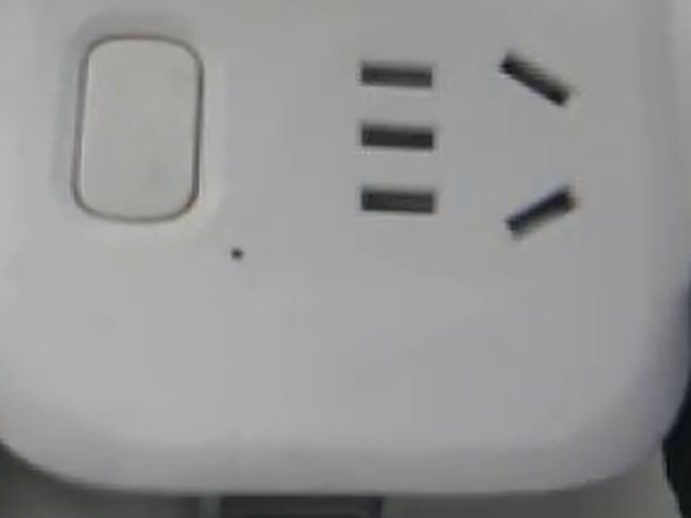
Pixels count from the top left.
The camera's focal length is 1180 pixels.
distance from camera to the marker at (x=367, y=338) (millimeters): not visible
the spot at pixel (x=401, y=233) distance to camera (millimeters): 101
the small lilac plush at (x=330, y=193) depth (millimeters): no small lilac plush in view
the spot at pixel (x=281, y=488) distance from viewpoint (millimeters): 98
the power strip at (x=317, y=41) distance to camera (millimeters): 104
